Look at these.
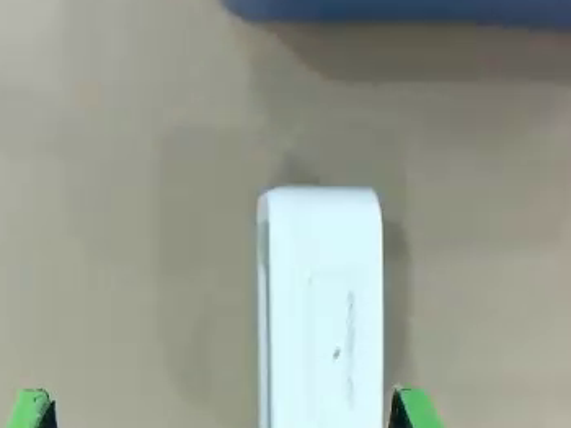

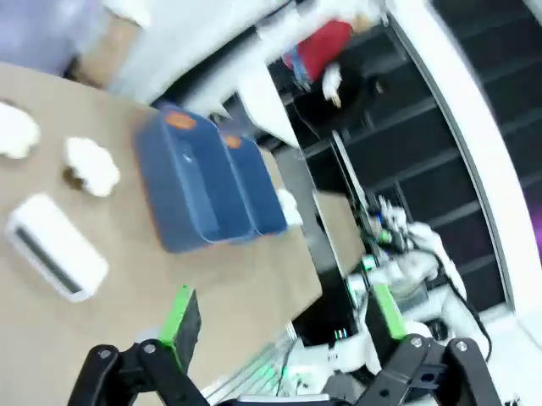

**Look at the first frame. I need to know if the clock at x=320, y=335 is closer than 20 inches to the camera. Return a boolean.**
True

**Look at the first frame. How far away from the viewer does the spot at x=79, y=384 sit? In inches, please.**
11.7 inches

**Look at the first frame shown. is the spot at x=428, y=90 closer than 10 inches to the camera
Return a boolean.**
False

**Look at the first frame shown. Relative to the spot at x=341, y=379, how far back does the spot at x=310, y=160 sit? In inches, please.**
3.1 inches

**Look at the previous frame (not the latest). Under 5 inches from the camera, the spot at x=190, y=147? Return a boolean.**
False

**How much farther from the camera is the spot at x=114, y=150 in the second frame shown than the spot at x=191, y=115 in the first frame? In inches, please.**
7.7 inches

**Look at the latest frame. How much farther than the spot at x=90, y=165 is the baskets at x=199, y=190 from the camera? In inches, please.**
11.1 inches

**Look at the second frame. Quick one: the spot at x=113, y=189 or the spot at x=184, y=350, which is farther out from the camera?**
The spot at x=113, y=189

